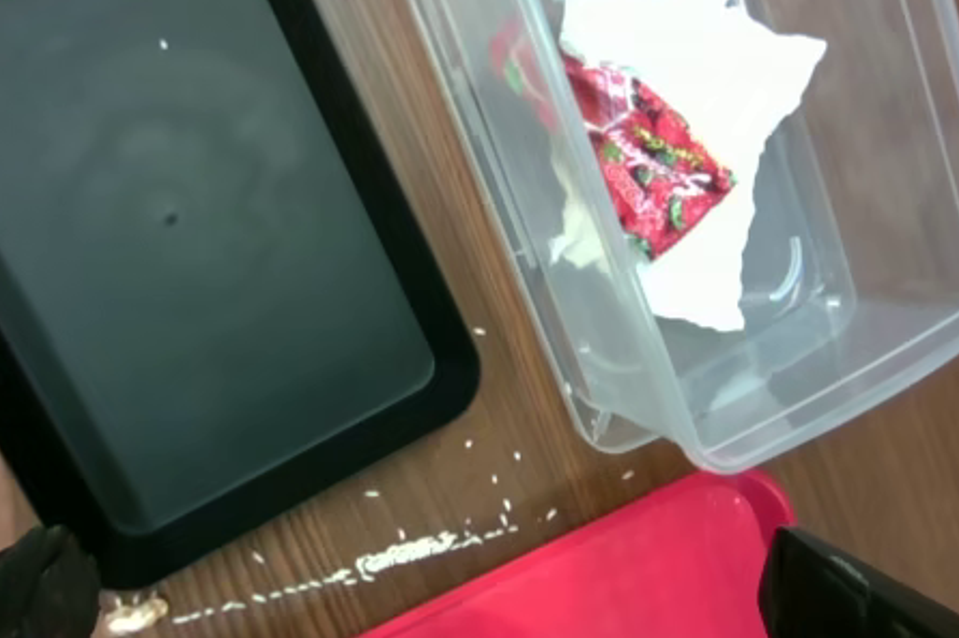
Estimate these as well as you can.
To line up with the black tray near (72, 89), the gripper must shift left.
For a straight-on approach to the white napkin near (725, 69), shift the end effector 5.7 inches to the right and 1.3 inches up.
The approach depth from the fingertips to the black tray is about 9.4 inches.
From where the picture was taken, the white napkin is about 13.3 inches away.
For pointing at the black tray, the required shift in the wrist image is up.
